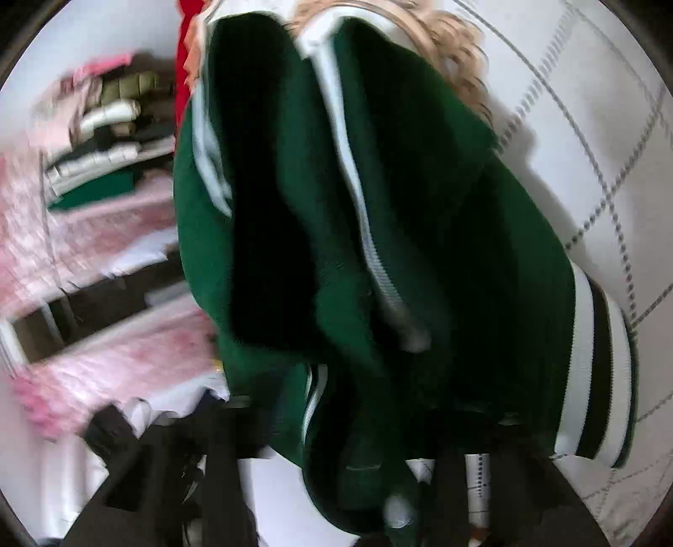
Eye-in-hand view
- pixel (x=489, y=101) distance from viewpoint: 0.117 meters
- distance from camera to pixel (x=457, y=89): 0.127 meters
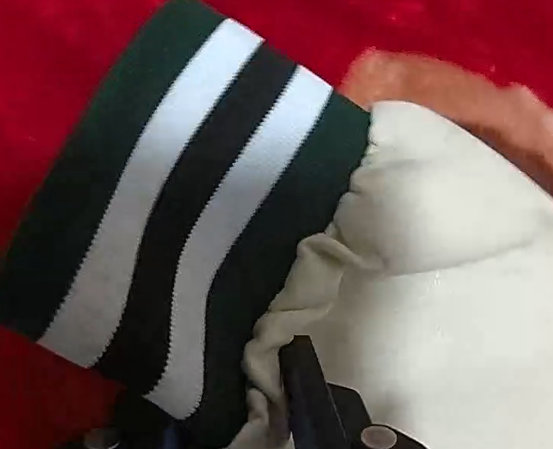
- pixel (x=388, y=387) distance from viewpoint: 0.110 meters
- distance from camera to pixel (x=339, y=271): 0.120 meters
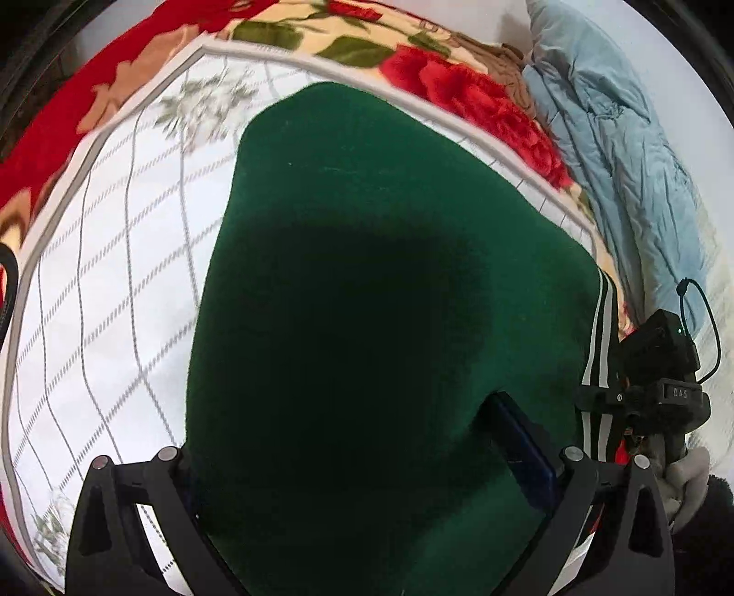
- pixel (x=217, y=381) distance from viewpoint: 0.073 meters
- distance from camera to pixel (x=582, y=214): 0.488 meters
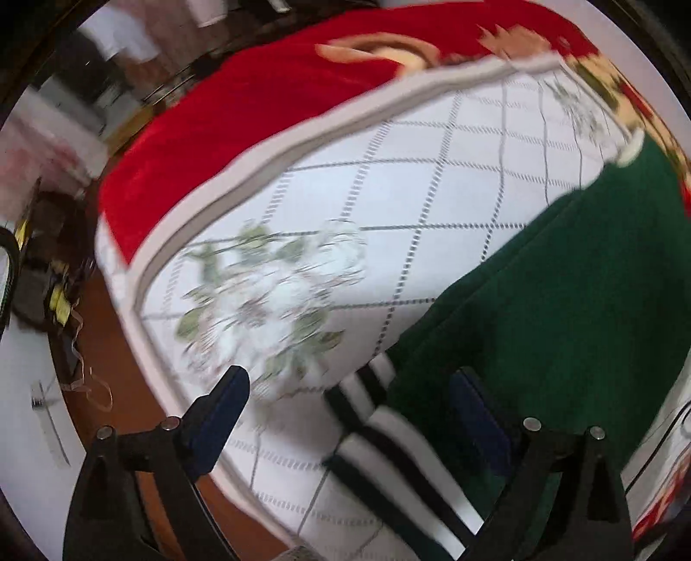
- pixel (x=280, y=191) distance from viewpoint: 0.192 meters
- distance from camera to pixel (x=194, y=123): 0.202 meters
